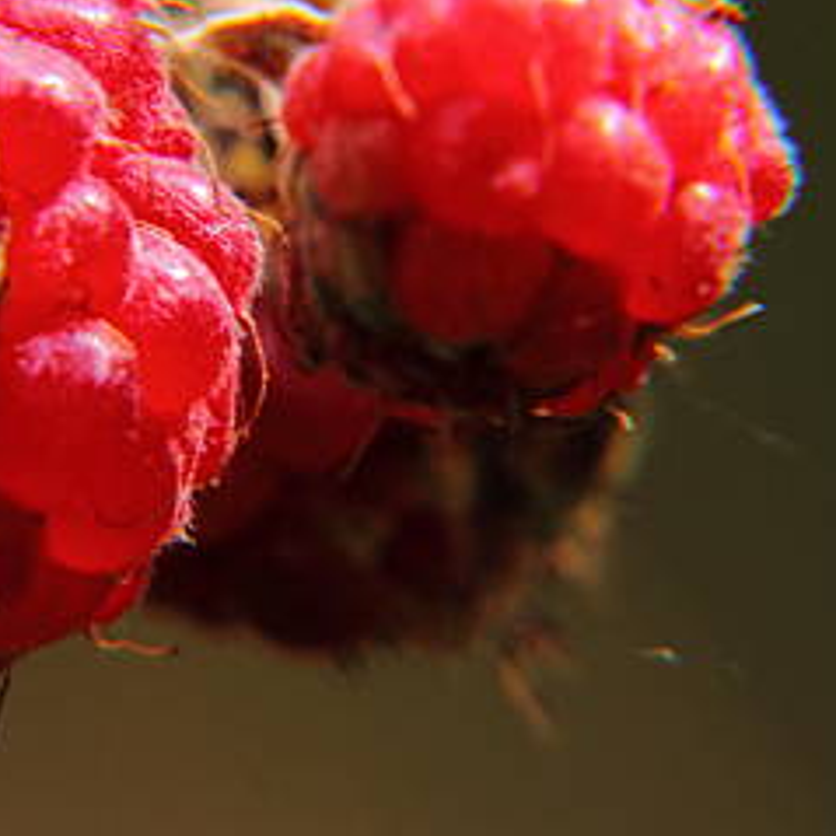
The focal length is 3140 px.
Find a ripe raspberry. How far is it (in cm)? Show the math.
Pixel: (526, 176)
Opposite edges: (302, 267), (757, 82)
Apparent size = √((757 - 302)² + (267 - 82)²) = 491 px
Real size ≈ 1.1 cm
Distance = focal length · real size / apparent size = 3140 · 1.1 / 491 = 7.0 cm
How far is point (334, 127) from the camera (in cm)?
7.4
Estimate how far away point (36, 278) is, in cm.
7.4
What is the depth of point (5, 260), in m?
0.07
